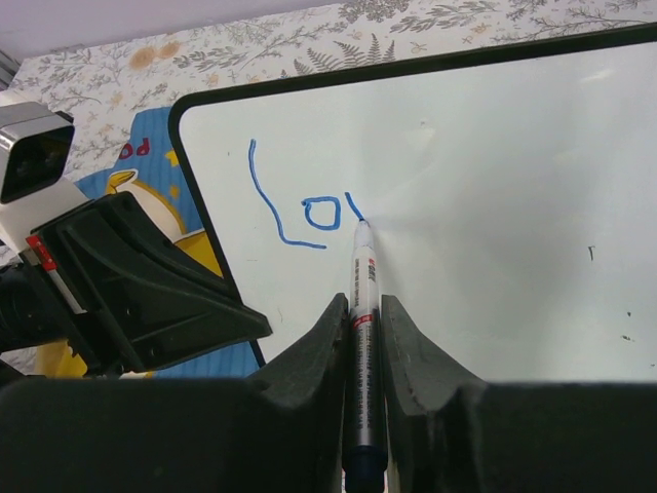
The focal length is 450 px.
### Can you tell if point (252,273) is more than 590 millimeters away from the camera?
no

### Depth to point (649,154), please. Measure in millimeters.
Maybe 150 millimeters.

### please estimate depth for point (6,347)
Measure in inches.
I'd say 11.3 inches.

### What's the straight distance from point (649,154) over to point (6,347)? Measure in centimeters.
35.3 centimeters or so.

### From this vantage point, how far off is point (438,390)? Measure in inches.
It's about 2.9 inches away.

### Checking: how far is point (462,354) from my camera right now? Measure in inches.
Looks like 9.0 inches.

